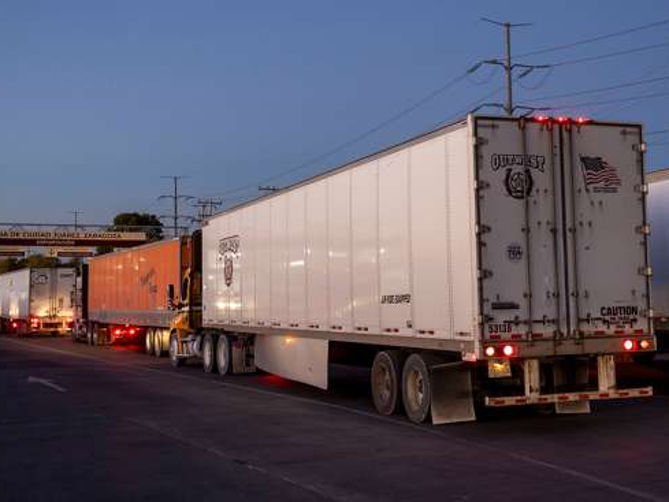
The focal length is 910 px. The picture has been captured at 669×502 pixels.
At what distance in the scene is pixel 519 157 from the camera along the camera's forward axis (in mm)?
11797

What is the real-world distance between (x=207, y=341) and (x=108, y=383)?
4.28m

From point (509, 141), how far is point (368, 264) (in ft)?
11.2

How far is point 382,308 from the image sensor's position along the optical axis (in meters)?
13.8

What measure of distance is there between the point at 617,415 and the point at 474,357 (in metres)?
3.59

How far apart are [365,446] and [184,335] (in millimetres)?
15716

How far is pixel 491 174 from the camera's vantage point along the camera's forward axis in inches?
457

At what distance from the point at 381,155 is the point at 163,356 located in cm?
1826

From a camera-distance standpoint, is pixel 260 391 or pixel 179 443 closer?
pixel 179 443

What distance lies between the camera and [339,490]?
8.38 m

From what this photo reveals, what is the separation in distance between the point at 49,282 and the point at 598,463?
4378cm

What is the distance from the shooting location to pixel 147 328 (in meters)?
32.6

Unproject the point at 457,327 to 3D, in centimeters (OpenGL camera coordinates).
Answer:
(158, -99, -1170)

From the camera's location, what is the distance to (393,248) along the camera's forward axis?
1346cm

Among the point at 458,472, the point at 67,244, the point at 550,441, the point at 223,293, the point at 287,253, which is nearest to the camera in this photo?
the point at 458,472

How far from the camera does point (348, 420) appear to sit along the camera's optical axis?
13.4 meters

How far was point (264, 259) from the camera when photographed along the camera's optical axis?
1915cm

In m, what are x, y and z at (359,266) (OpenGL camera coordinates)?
(0.39, -0.24, -14.56)

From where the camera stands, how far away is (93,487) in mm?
8746

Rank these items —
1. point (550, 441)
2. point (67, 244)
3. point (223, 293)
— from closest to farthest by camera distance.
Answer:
point (550, 441)
point (223, 293)
point (67, 244)

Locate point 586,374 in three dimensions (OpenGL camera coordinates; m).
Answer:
(3.41, -1.67, -12.26)

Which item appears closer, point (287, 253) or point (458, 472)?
point (458, 472)

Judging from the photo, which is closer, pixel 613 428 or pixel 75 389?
pixel 613 428
